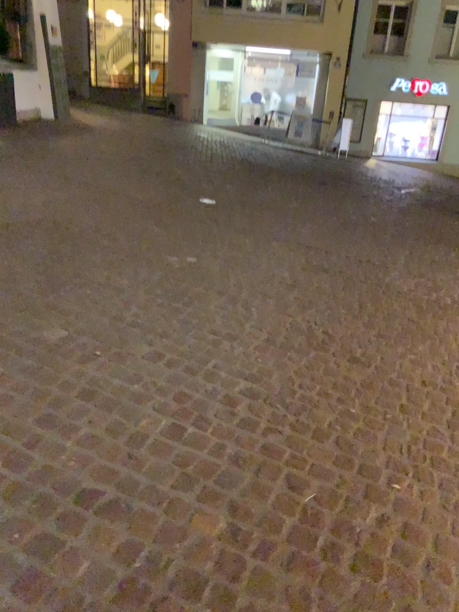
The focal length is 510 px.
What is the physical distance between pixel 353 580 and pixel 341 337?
5.46 ft

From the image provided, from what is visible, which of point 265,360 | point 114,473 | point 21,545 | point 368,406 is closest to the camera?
point 21,545

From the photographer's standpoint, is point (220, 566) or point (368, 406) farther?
point (368, 406)

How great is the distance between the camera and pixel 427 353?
115 inches

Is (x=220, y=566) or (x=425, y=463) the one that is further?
(x=425, y=463)

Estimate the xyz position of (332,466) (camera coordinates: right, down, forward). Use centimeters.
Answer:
(39, 63, 191)

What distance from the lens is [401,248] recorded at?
4.97 m

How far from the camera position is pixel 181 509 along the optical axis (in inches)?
64.1

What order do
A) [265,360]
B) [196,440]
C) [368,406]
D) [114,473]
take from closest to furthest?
[114,473] < [196,440] < [368,406] < [265,360]

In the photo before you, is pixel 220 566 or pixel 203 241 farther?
pixel 203 241

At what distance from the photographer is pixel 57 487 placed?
1.65 meters

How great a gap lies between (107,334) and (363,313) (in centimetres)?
170

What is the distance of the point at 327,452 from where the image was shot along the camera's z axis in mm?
1983

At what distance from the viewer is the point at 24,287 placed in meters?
3.04

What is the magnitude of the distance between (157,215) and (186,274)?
1578mm

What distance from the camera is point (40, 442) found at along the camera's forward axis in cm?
184

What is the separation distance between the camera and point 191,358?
2.50m

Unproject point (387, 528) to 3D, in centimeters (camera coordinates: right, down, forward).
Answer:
(52, 75, 166)

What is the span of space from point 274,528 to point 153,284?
6.55 feet

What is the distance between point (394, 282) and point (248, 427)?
2.44 metres

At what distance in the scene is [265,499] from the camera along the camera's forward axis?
1706 millimetres

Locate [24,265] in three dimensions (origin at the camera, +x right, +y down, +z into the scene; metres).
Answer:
(-1.35, -0.22, 3.34)

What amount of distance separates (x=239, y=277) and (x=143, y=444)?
1928mm
